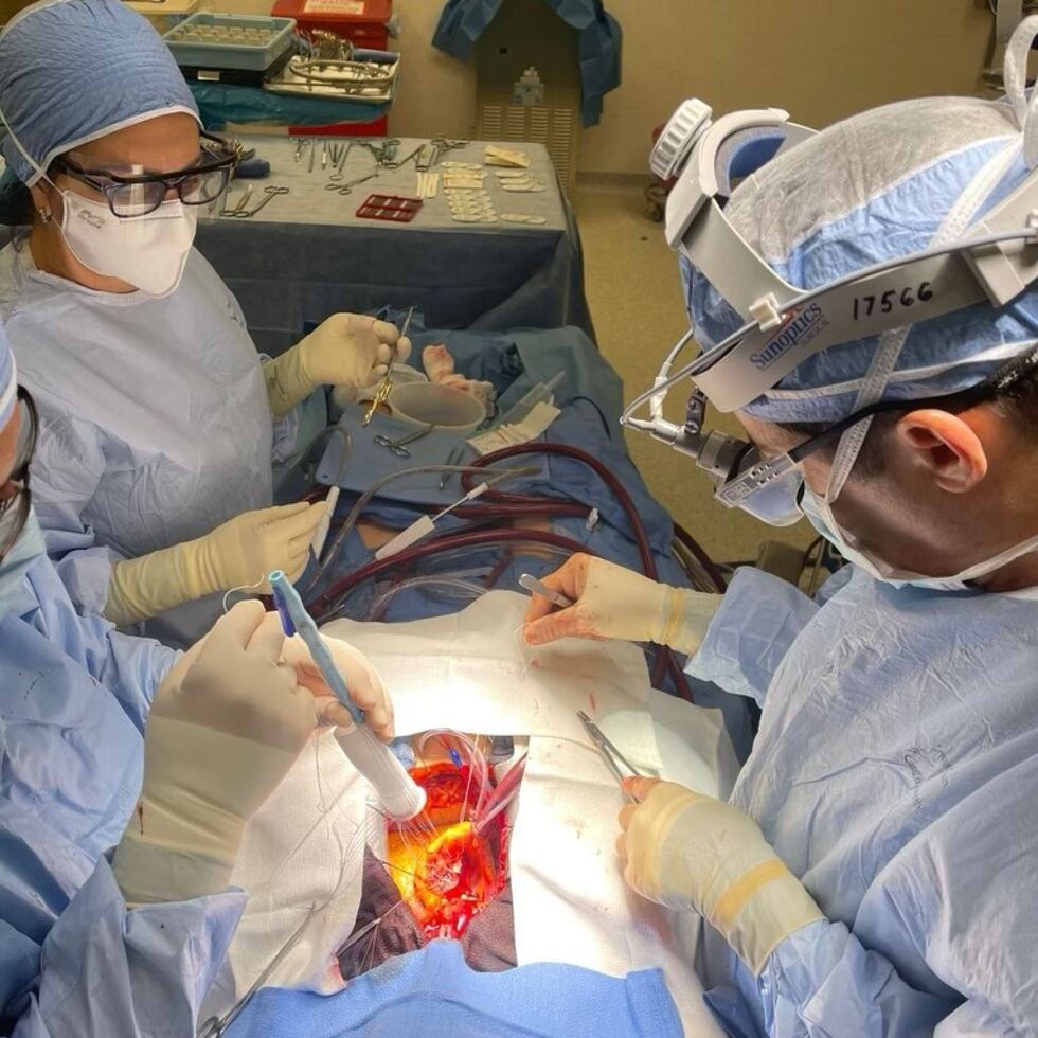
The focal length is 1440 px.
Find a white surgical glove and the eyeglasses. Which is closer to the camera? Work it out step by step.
White surgical glove: at (212, 757), depth: about 114.5 cm
Eyeglasses: at (164, 183), depth: about 142.0 cm
Compare the depths: 114.5 < 142.0
Closer to the camera: white surgical glove
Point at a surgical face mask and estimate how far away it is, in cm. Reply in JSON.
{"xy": [130, 242], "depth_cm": 141.9}
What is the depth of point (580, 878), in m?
1.228
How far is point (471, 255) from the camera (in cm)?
206.0
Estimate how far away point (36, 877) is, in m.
1.131
